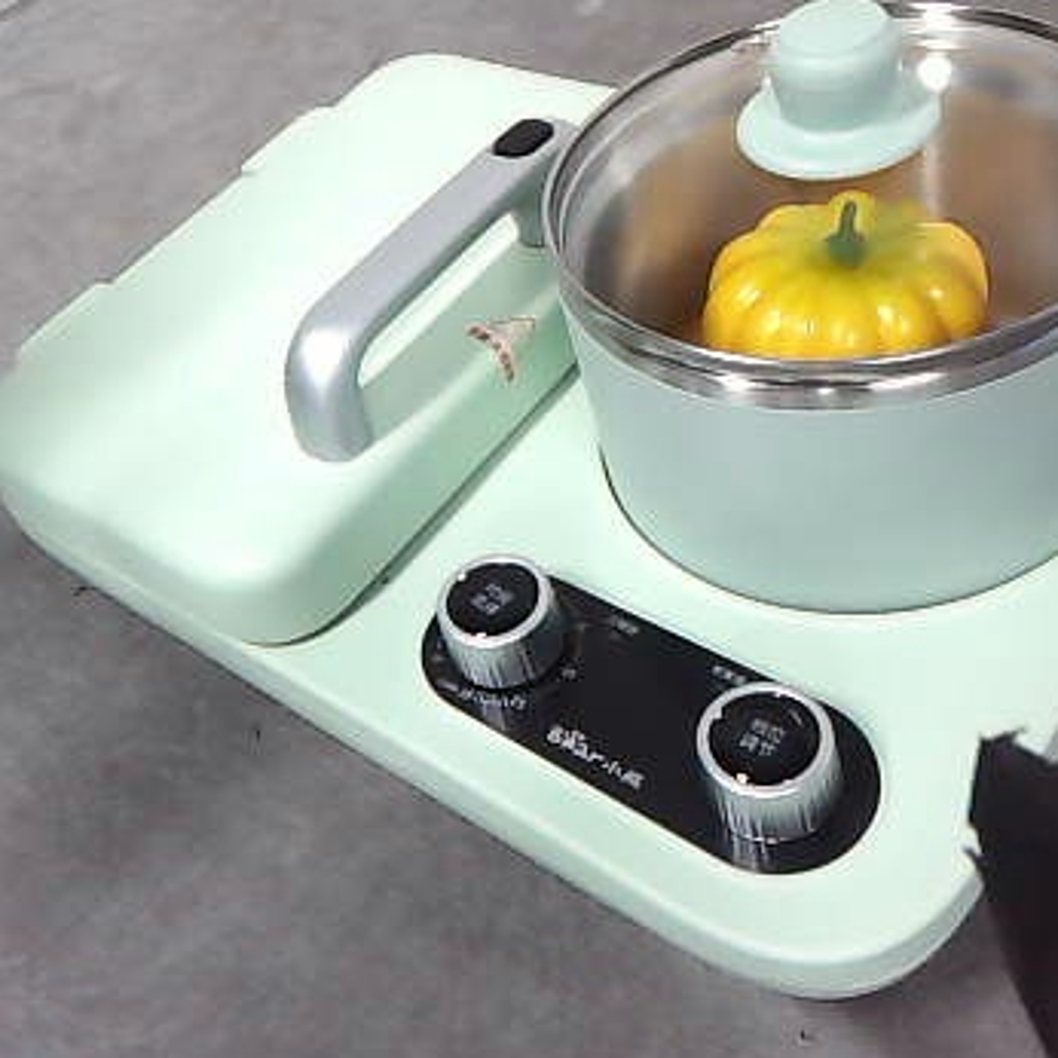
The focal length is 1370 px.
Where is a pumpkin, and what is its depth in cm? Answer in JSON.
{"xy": [842, 285], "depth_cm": 38.9}
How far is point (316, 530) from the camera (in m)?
0.401
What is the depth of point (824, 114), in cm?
33.3
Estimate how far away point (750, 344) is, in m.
0.393
